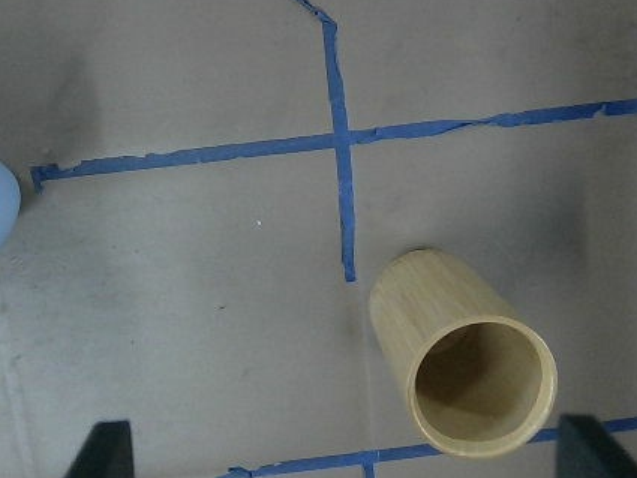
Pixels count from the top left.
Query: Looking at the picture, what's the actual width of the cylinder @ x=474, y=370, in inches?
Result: Just about 3.1 in.
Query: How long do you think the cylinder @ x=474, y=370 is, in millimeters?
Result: Roughly 139 mm at its longest.
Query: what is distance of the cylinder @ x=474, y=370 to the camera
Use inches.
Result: Estimated at 17.5 in.
